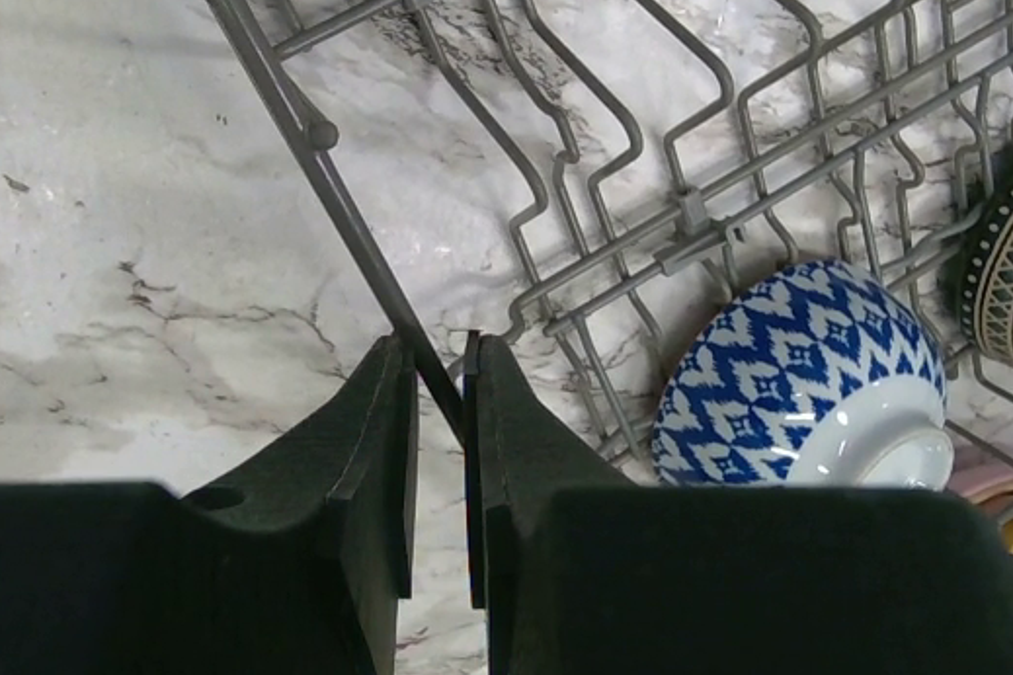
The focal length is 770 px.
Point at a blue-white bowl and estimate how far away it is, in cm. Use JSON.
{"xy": [814, 383], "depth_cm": 24.2}
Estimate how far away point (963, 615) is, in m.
0.030
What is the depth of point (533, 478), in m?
0.078
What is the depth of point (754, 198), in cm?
27.4
